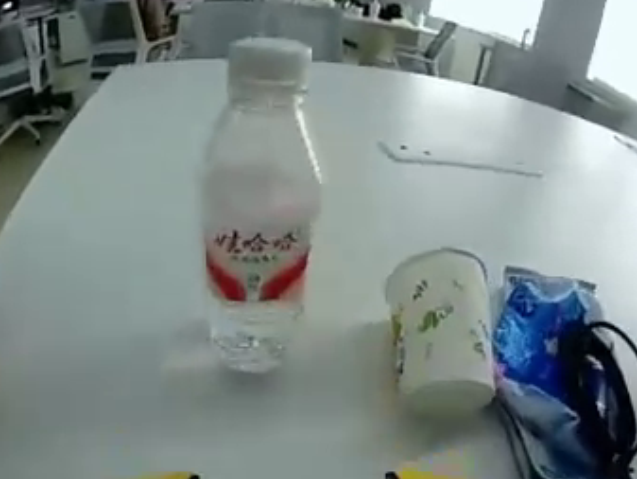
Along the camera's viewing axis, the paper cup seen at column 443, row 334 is 19.3 cm out.
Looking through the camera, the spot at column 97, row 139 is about 47.2 cm away.
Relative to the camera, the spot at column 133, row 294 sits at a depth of 25.9 cm.
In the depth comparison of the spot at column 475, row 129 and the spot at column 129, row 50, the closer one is the spot at column 475, row 129.
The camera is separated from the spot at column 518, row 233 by 40.9 cm.
